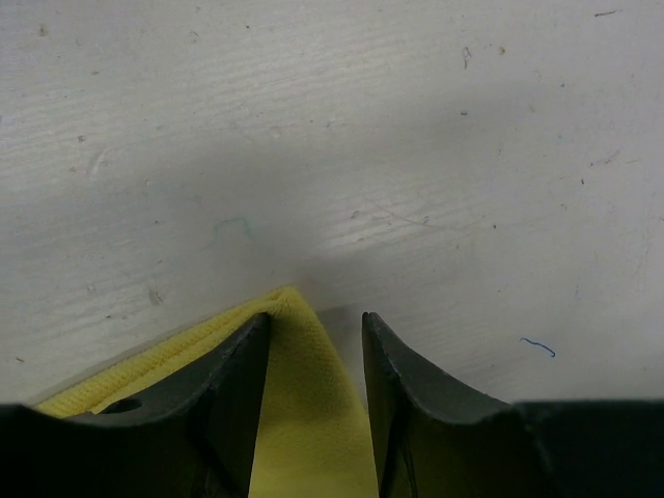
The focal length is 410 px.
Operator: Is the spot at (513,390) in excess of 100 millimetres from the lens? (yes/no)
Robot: yes
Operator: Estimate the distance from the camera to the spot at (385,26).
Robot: Looks like 141 millimetres.
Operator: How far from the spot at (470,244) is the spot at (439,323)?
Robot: About 37 millimetres.
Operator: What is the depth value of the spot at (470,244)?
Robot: Close to 170 millimetres.
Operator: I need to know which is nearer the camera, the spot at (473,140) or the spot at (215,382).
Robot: I'd say the spot at (215,382).
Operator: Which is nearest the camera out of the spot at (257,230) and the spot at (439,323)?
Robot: Closer: the spot at (257,230)
